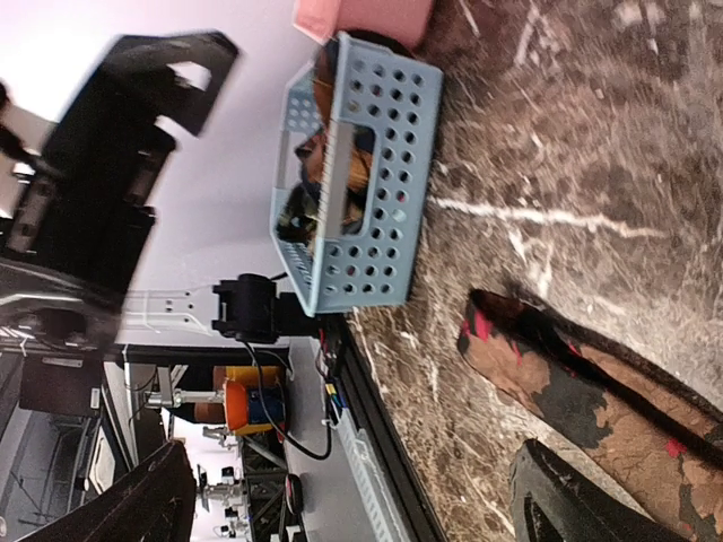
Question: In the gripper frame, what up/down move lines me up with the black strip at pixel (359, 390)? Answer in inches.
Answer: Go 8.2 inches down.

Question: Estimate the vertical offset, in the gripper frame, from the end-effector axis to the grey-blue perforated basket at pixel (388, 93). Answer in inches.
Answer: The gripper should go 3.6 inches up.

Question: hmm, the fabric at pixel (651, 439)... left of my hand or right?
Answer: Right, judging by the image.

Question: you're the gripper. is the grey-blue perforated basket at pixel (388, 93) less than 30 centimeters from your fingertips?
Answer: yes

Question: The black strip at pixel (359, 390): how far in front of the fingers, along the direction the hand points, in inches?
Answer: It's 10.0 inches.

